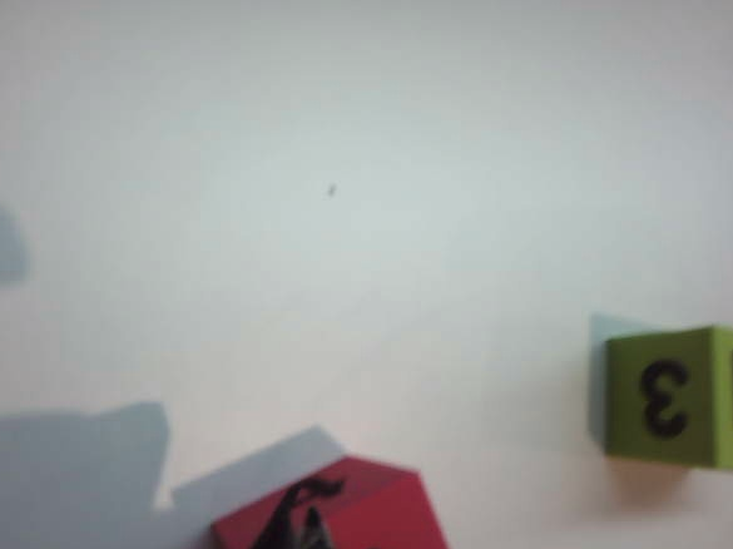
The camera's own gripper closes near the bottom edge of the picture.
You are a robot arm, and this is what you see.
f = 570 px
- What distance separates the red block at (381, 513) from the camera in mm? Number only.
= 142
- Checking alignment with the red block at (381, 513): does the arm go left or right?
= right
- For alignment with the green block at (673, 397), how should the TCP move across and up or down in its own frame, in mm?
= right 128, down 55
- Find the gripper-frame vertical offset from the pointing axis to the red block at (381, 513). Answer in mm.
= down 36
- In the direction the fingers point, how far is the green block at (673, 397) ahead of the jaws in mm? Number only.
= 105
